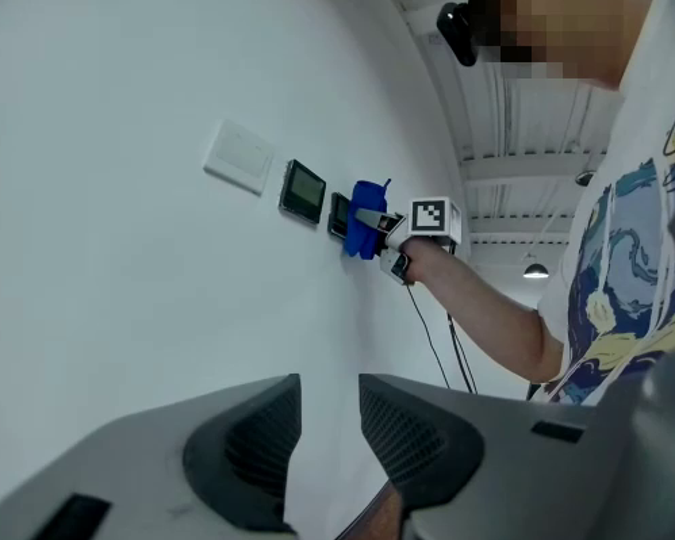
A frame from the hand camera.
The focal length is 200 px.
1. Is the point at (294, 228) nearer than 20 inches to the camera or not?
Yes
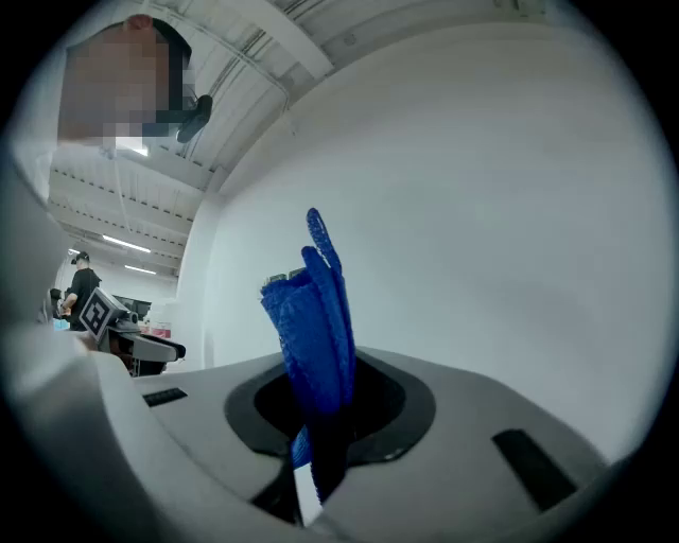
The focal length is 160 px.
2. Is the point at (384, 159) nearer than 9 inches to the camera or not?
No
